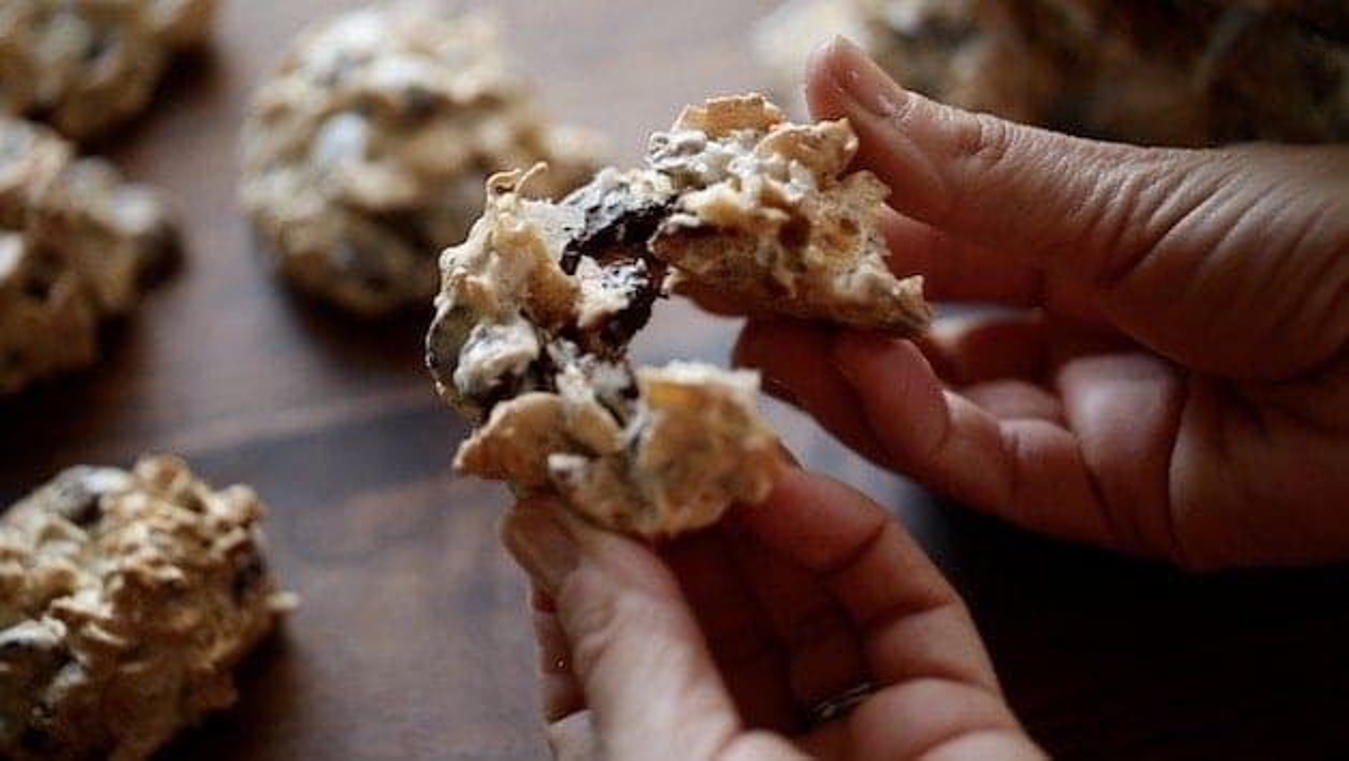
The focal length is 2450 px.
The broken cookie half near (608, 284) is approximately 7.5 cm in width.
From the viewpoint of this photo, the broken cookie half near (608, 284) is 37.1 cm away.
